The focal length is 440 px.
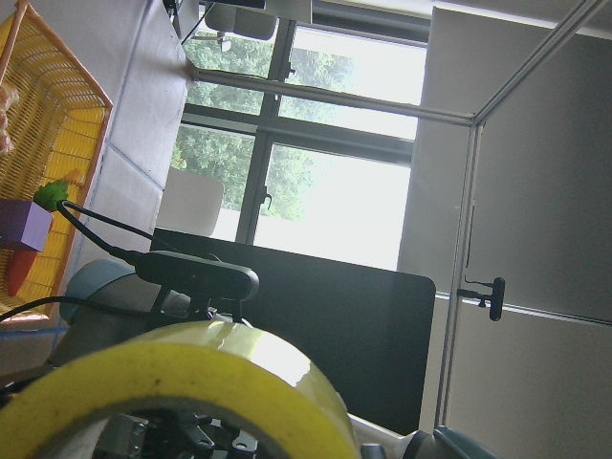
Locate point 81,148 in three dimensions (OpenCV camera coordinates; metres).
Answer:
(-0.396, -0.147, 0.783)

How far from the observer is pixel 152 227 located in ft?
4.33

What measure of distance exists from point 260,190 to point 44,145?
2.05 meters

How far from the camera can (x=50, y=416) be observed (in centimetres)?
10.6

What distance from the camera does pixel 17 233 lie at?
0.62m

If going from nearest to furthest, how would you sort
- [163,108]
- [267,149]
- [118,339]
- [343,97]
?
[118,339], [163,108], [343,97], [267,149]

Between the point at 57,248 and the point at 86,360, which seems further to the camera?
the point at 57,248

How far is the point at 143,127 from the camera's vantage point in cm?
113.2

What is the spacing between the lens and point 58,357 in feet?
1.19

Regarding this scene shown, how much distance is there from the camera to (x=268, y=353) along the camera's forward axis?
0.391 feet

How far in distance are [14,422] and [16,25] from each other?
23.31 inches

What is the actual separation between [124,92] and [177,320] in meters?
0.81

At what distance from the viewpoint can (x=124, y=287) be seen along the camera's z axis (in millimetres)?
401

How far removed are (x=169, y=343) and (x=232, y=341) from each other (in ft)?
0.05

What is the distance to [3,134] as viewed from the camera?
56.9 centimetres

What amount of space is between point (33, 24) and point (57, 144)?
0.23m

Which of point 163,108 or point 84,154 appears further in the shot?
point 163,108

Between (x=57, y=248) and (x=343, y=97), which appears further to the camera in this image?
(x=343, y=97)

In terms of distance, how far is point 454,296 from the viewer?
4.190 ft

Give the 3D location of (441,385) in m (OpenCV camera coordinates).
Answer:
(0.377, 0.431, 1.246)

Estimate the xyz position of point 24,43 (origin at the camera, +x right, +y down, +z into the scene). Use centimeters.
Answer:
(-38.7, -25.9, 60.7)

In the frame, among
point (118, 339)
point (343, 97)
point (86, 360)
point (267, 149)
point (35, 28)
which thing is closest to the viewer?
point (86, 360)
